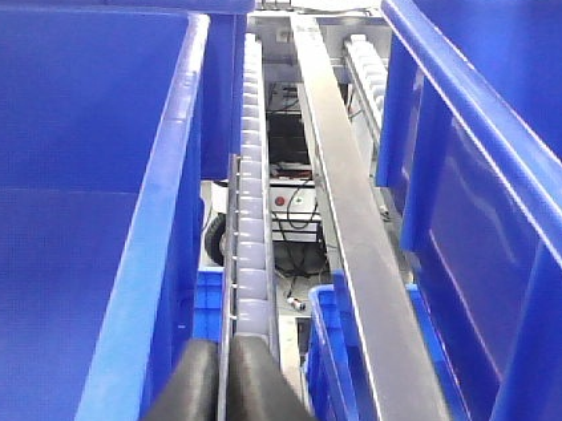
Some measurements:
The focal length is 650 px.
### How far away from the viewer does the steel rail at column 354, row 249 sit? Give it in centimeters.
44.6 cm.

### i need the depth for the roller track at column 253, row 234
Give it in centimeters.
55.0 cm.

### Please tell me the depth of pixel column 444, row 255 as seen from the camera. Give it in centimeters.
43.0 cm.

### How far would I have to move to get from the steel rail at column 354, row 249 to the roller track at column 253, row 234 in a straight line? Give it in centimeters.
12.7 cm.

